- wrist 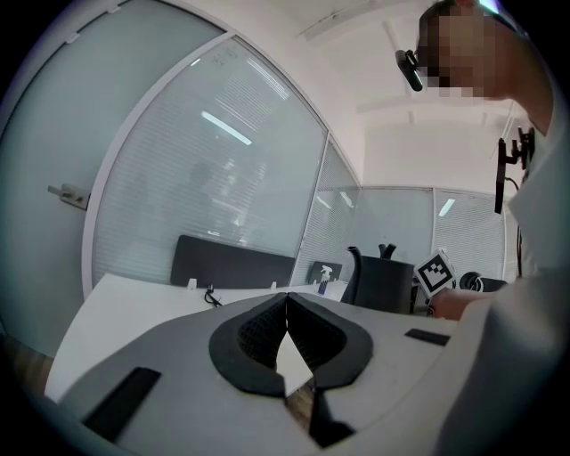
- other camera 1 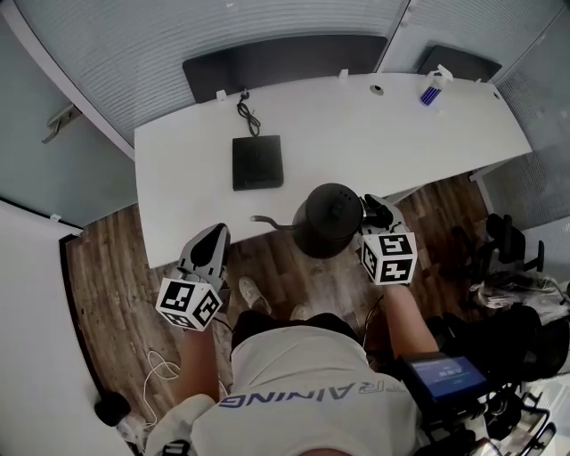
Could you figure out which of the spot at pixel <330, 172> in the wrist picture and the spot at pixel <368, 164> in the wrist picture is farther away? spot at pixel <368, 164> in the wrist picture
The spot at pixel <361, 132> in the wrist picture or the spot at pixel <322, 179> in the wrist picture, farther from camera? spot at pixel <361, 132> in the wrist picture
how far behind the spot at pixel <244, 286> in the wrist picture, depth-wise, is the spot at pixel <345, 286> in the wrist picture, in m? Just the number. 0.81
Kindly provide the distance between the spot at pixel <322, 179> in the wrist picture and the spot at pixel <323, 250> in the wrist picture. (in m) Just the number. 0.74
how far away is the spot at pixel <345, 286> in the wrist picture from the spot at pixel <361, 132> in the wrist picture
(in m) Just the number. 2.79
